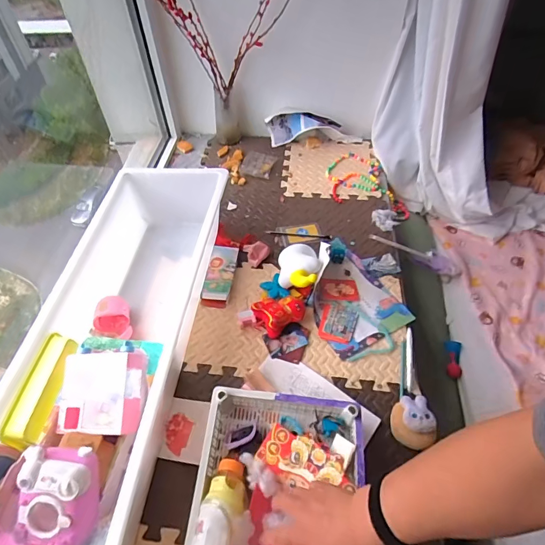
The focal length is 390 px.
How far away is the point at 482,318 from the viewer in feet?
3.612

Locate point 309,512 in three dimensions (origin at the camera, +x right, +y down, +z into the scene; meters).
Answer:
(0.046, 0.307, 0.544)

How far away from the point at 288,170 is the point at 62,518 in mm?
1047

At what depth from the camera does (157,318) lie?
916 mm

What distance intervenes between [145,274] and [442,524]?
79.8 centimetres

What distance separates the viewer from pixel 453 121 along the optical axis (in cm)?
113.2

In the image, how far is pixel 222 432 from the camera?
73.7cm

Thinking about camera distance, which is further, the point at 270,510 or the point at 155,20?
the point at 155,20

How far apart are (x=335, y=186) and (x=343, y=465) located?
31.72 inches

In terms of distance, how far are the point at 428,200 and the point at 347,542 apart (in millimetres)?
1078

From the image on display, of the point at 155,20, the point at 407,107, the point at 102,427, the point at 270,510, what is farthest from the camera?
the point at 407,107

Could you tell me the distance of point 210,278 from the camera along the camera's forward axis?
0.972 meters

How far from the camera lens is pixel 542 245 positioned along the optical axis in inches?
49.95

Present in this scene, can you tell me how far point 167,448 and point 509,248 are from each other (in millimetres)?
1151

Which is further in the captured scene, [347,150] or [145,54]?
[347,150]

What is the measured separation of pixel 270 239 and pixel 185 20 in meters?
0.630

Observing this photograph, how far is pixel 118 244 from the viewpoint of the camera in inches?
44.10

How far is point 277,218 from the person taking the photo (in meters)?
1.130

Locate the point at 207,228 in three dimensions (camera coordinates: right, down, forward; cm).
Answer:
(-17.3, -11.7, 100.1)

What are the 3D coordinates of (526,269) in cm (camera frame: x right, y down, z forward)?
(75.9, -1.6, 121.9)

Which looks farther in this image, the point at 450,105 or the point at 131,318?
the point at 450,105

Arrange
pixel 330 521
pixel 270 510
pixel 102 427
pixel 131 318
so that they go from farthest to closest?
pixel 131 318, pixel 102 427, pixel 270 510, pixel 330 521

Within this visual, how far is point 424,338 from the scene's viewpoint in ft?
3.608
